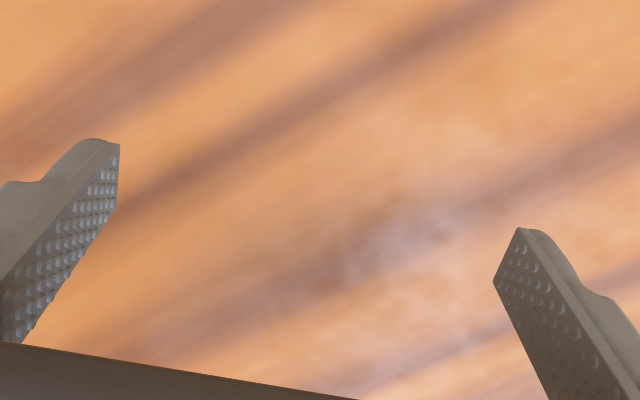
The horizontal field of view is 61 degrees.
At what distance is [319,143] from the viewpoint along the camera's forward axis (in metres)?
0.199

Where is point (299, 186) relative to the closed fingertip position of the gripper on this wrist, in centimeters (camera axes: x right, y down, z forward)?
(-0.7, -1.0, 5.4)

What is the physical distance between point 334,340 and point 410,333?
0.034 meters

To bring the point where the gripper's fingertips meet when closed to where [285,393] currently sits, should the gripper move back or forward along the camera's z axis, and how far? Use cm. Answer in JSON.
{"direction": "back", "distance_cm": 8.9}

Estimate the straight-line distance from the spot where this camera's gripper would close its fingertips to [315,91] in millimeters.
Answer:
57

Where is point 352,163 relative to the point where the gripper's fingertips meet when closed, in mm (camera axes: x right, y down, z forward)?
(12, -18, 50)

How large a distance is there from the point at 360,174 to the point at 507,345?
0.357ft

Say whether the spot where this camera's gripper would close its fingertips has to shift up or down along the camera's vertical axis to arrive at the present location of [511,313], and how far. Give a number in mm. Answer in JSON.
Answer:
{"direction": "down", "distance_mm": 26}

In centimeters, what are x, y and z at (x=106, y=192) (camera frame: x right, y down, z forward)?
(-5.4, -0.2, 13.7)

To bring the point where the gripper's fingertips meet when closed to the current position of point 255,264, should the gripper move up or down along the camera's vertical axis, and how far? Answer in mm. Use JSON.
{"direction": "down", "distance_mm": 22}

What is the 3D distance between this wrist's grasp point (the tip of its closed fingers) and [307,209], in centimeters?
5.9

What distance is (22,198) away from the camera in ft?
0.355

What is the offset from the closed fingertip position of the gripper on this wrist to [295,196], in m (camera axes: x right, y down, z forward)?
(-0.009, -0.006, 0.056)

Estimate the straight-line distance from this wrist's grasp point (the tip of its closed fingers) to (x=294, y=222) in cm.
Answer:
6.3

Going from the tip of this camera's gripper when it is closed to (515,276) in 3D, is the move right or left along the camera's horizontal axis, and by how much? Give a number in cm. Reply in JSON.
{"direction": "right", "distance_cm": 5.4}

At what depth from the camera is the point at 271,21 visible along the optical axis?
0.589 feet

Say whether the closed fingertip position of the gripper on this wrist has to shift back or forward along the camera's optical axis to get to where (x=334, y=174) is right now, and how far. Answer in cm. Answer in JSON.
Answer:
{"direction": "forward", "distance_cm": 5.2}

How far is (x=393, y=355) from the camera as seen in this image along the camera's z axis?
0.807ft

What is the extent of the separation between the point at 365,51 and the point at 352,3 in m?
0.016

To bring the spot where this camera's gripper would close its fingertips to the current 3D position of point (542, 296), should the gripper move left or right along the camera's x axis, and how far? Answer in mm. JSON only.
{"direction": "right", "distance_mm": 55}
